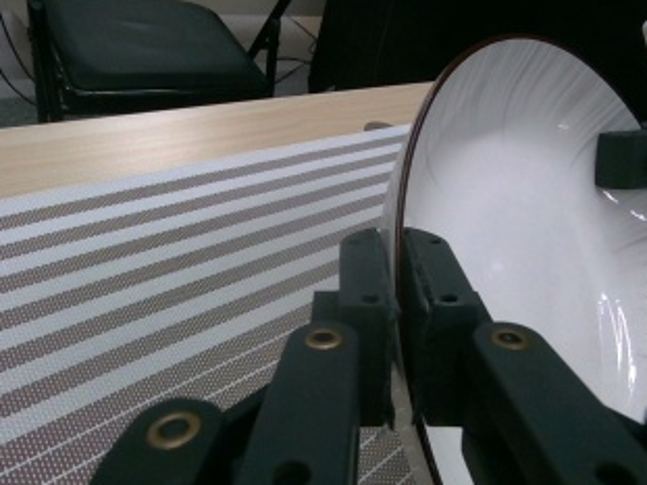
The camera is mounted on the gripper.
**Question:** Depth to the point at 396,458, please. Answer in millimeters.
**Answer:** 236 mm.

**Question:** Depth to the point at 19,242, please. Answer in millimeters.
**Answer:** 268 mm.

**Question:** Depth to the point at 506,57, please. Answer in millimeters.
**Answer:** 161 mm.

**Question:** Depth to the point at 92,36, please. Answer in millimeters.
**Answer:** 873 mm.

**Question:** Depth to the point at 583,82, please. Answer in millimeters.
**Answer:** 179 mm.

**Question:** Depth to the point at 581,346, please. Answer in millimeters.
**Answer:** 179 mm.

